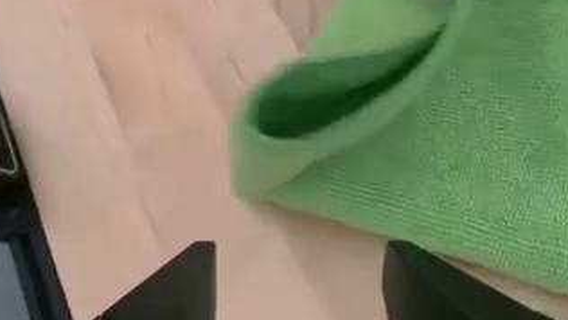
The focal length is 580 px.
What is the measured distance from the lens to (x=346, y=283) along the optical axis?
0.743 ft

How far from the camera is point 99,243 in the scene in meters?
0.263

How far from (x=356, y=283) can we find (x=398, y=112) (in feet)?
0.220

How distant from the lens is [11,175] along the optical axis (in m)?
0.271

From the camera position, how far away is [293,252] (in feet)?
0.774

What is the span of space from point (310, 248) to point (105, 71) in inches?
5.65

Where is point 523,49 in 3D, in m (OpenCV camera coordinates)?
(0.095, -0.044, 0.235)

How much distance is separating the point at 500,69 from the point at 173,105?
0.145 m

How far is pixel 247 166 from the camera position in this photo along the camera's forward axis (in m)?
0.229

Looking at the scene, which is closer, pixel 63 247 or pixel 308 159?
pixel 308 159

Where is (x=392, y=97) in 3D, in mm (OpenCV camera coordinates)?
(39, -23, 215)

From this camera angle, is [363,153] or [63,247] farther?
[63,247]

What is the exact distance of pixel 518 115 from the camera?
227 millimetres

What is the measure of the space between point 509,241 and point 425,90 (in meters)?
0.068

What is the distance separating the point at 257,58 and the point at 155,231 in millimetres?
91

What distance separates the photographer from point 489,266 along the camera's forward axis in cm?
21.4

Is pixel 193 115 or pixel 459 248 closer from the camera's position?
pixel 459 248

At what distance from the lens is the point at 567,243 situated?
0.209 meters

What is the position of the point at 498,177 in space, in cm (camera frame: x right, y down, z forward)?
(8.0, 0.6, 22.3)

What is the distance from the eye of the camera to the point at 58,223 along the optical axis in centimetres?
27.4

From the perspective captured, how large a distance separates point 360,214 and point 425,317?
144 mm
